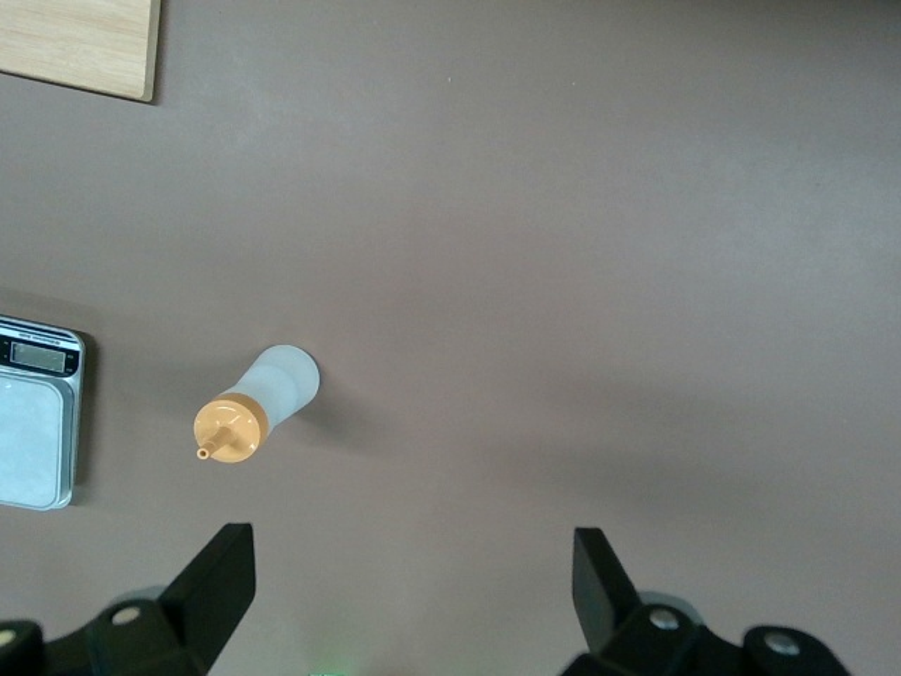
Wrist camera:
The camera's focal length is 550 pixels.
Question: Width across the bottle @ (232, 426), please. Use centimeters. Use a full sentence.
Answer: The bottle @ (232, 426) has a width of 4.7 centimeters.

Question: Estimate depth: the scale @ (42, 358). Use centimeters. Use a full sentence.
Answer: From the lens, the scale @ (42, 358) is about 55.6 centimeters away.

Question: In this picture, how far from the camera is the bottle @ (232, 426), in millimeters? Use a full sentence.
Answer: The bottle @ (232, 426) appears at a camera distance of 422 millimeters.

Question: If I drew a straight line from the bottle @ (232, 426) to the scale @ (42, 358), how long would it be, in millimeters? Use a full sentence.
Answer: The distance of the bottle @ (232, 426) from the scale @ (42, 358) is about 290 millimeters.

